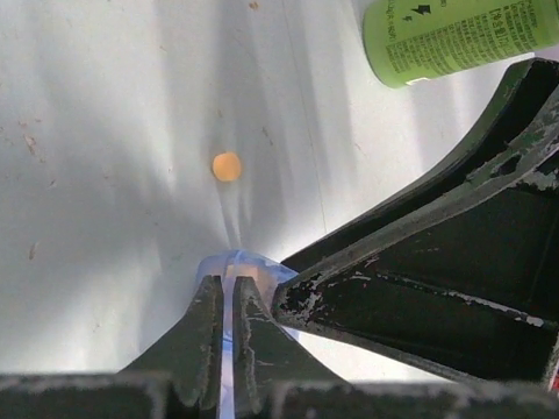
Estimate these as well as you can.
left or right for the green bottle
Looks like right.
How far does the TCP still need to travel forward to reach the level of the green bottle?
0.13 metres in the pointing direction.
